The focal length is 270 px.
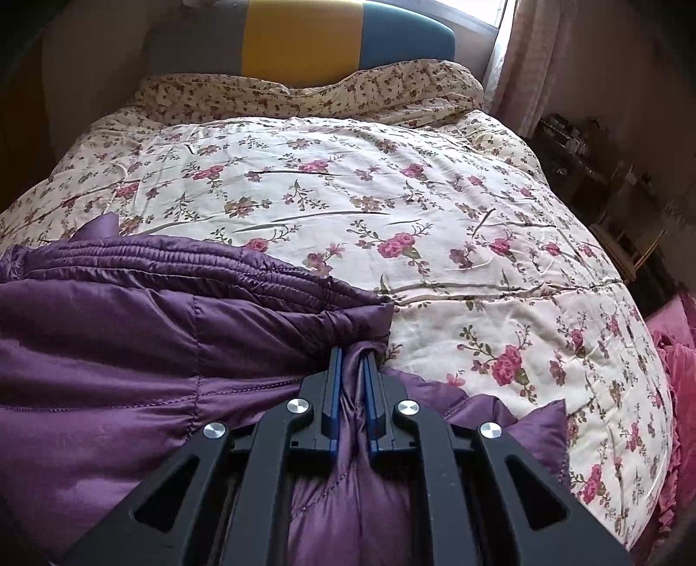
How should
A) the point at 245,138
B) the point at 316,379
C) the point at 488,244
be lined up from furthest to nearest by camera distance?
the point at 245,138 → the point at 488,244 → the point at 316,379

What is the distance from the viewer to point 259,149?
0.243 m

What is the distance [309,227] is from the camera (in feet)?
0.596

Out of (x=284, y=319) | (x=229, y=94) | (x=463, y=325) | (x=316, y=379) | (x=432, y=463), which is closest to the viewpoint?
(x=432, y=463)

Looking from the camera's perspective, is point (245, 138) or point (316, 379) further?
point (245, 138)

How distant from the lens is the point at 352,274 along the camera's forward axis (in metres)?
0.160

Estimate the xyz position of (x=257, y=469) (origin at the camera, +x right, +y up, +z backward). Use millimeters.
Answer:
(-21, -42, -50)

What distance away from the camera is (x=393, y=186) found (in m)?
0.231

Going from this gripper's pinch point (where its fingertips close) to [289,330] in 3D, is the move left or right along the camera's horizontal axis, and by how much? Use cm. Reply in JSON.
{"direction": "left", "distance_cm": 2.7}

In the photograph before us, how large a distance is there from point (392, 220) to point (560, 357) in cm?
16.7

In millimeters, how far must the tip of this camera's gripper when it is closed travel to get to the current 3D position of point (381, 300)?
37

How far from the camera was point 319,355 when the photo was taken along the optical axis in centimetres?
12.0

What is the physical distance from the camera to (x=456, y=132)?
27.71 inches

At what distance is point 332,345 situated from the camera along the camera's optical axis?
119 millimetres

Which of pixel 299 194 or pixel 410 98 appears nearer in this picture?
pixel 299 194

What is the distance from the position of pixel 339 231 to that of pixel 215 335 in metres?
0.111

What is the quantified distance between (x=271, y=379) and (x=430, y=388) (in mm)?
73

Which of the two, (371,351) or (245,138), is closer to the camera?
(371,351)

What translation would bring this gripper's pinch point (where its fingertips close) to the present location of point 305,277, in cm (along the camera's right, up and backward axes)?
(-2.3, 4.3, -0.5)

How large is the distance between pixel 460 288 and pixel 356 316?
3.20 inches

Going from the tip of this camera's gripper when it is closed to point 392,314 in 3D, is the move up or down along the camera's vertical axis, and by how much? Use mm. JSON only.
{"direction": "up", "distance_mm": 24}

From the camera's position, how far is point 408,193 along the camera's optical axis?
0.227m

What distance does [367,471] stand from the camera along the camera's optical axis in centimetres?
7.2

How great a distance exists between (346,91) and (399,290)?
2.566ft

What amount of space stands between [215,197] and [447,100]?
0.891 m

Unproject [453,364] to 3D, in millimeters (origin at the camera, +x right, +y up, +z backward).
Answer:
(56, -39, -130)

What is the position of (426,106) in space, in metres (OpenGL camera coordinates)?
(0.263, 0.617, -0.713)
